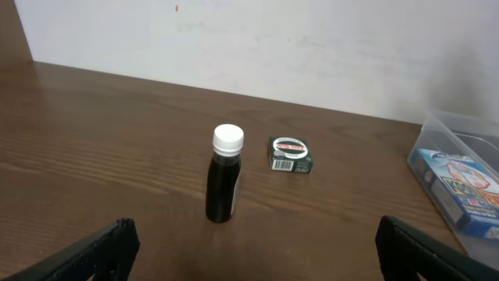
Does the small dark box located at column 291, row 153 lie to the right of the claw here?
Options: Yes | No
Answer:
Yes
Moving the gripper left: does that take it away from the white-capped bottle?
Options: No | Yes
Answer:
No
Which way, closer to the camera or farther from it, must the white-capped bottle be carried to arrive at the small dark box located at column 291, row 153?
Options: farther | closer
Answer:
farther
